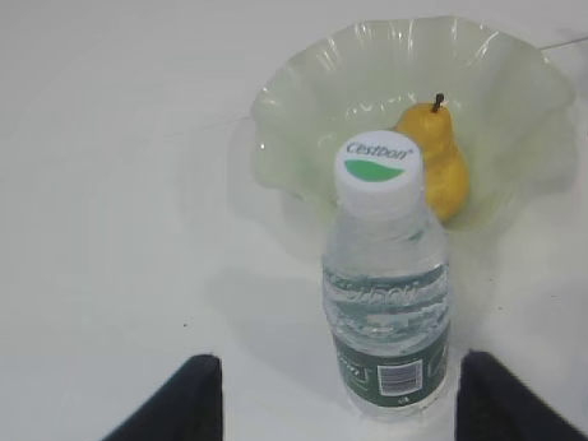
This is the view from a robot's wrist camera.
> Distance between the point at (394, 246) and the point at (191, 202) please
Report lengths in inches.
Roughly 10.5in in a straight line.
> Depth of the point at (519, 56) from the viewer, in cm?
The camera is 44.6cm from the point at (519, 56).
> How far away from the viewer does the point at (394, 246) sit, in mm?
236mm, roughly.
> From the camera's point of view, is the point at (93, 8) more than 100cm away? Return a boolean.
false
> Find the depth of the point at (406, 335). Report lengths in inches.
About 10.5in.
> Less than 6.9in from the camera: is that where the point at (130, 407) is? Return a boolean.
false
